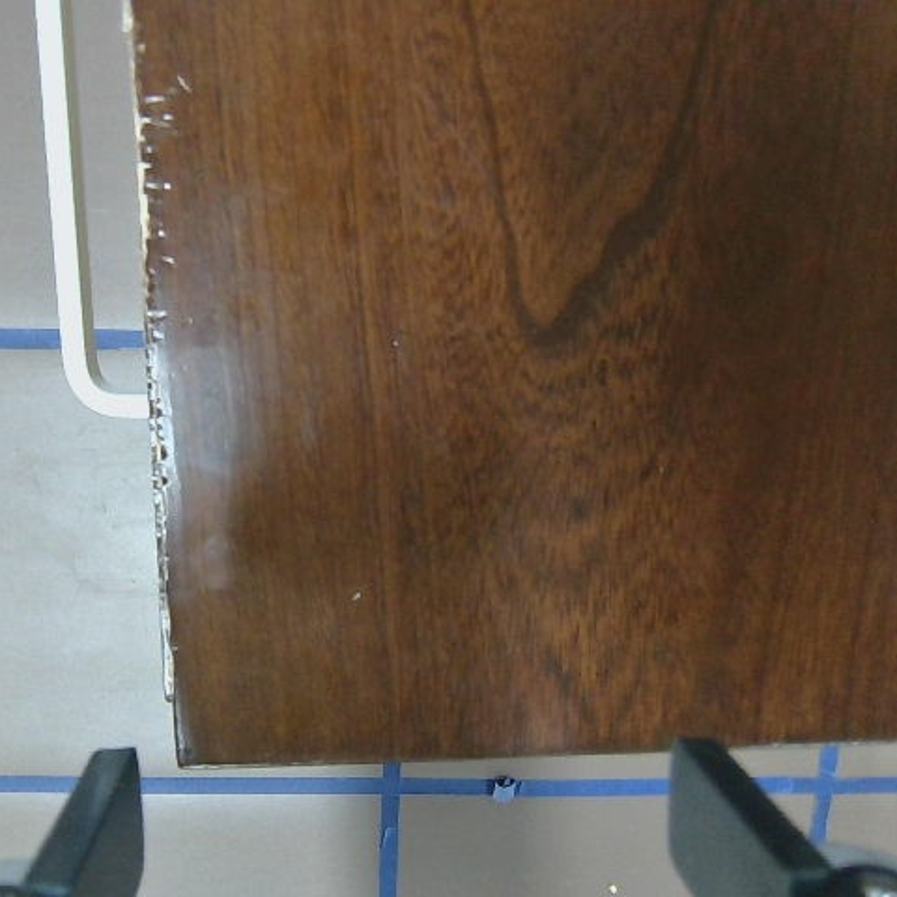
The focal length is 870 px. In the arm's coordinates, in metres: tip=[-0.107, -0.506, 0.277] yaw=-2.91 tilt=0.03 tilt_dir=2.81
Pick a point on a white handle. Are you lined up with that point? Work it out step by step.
White handle: at (70, 225)
Going straight down, the gripper lands at: (372, 625)
Error right in the picture ≈ -0.090 m
Error up in the picture ≈ 0.115 m
Picture right, in the arm's axes = (cos(yaw), sin(yaw)) = (cos(-2.91), sin(-2.91)) = (-0.973, -0.230)
Picture up, in the arm's axes = (-sin(yaw), cos(yaw)) = (0.230, -0.973)
Move = error right · picture right + error up · picture up = -0.090 · (-0.973, -0.230) + 0.115 · (0.230, -0.973) = (0.114, -0.091) m
Target = tip + move = (-0.107, -0.506) + (0.114, -0.091) = (0.007, -0.597) m
Length of the move = √(0.114² + (-0.091)²) = 0.146 m
Lined up (within 0.02 m)? 0.146 ≥ 0.02, so no
